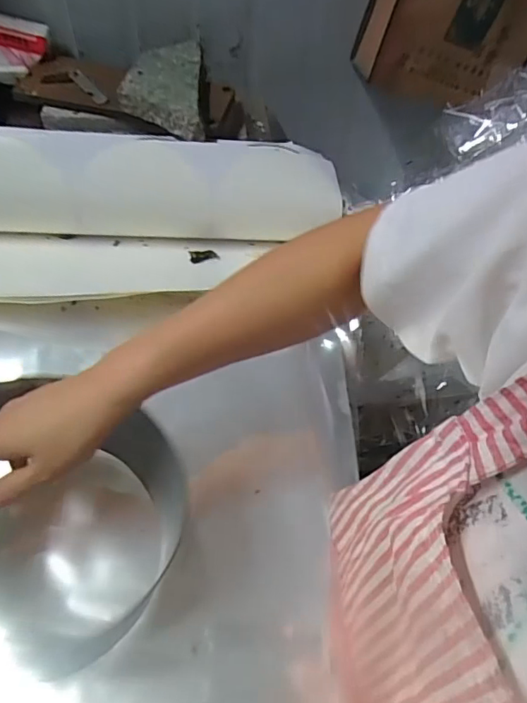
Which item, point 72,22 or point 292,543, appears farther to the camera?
point 72,22

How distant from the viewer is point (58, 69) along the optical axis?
0.796 m

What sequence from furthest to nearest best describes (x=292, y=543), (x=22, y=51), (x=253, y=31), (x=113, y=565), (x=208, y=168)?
(x=253, y=31)
(x=22, y=51)
(x=208, y=168)
(x=292, y=543)
(x=113, y=565)

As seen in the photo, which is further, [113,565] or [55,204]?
[55,204]

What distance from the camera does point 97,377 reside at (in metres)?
0.361

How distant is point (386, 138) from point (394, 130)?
0.70 inches

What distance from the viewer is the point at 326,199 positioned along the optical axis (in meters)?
0.655

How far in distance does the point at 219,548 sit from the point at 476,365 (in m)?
0.344

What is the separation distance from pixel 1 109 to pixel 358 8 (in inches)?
24.61

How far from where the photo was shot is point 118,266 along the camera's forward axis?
2.145 feet

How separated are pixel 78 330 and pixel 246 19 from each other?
628 millimetres

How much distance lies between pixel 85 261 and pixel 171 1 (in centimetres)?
50.7

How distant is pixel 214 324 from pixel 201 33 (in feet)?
2.396

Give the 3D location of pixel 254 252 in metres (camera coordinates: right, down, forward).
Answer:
(-0.012, -0.130, 0.675)

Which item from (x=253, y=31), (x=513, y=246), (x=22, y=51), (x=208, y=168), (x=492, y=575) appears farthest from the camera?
(x=253, y=31)

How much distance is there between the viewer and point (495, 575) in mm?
203

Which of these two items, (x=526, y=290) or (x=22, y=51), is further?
(x=22, y=51)

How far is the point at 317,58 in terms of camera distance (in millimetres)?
1029

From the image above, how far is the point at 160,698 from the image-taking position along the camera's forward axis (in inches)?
16.05

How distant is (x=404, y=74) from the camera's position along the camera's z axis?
2.791ft

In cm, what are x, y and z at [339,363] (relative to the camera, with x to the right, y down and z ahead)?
(9.0, 1.4, 60.0)

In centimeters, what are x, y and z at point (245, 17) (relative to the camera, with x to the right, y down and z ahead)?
(-3.1, -56.6, 87.1)

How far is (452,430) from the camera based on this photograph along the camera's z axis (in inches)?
9.23
